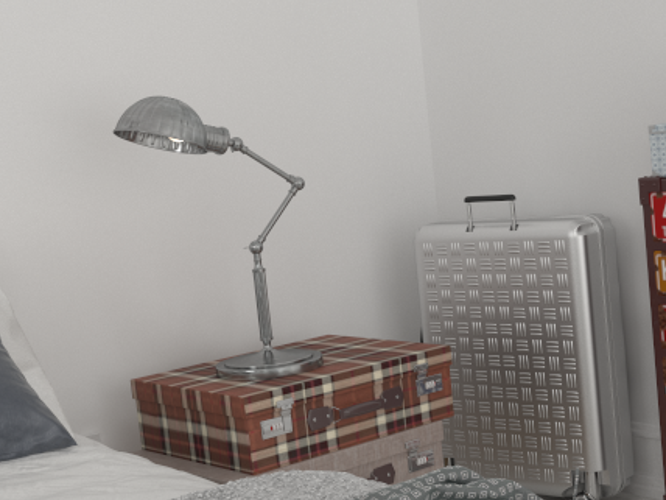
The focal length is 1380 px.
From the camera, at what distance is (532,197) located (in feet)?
13.5

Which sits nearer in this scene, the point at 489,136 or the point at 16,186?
the point at 16,186

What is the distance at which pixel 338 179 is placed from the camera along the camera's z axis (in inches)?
166

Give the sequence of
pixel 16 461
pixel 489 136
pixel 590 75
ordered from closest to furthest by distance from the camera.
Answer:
1. pixel 16 461
2. pixel 590 75
3. pixel 489 136

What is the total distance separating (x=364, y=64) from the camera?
4.27m

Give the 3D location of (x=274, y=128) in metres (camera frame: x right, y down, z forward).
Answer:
(-0.17, -0.35, 4.06)

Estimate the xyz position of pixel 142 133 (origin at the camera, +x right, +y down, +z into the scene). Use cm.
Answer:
(-46, -28, 338)

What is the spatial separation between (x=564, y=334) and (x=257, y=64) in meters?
1.17

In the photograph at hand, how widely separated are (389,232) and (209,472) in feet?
4.36

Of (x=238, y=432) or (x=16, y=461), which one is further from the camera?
(x=238, y=432)

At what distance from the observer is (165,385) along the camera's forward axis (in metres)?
3.40

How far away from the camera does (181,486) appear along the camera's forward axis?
251cm

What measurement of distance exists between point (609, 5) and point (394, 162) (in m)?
0.89

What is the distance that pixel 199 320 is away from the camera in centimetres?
390

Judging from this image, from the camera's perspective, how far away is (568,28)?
3917 millimetres

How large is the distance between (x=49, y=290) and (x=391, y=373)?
0.93 metres

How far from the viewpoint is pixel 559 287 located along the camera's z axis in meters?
3.73

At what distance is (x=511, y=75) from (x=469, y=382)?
36.4 inches

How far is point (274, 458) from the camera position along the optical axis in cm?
319

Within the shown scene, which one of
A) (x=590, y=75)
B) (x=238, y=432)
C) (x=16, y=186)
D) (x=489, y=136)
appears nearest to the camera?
(x=238, y=432)

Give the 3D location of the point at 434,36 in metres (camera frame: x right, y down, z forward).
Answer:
(0.32, -0.67, 4.35)

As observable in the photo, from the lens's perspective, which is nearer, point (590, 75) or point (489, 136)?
point (590, 75)

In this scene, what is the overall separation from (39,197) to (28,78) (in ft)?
0.99
